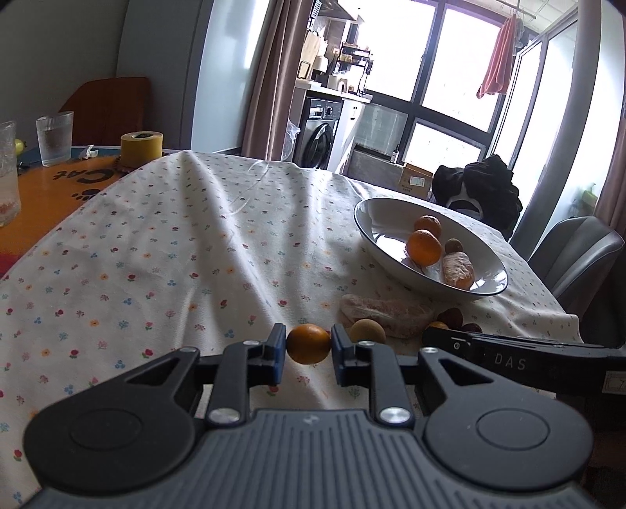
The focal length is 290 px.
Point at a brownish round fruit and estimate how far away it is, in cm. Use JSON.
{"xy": [307, 342], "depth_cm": 13.1}
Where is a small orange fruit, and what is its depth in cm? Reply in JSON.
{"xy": [427, 219], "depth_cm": 36.7}
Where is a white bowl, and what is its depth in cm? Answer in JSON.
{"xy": [385, 221], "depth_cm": 37.1}
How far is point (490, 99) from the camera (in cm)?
200.7
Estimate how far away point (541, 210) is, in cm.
100.4
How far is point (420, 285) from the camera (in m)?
0.259
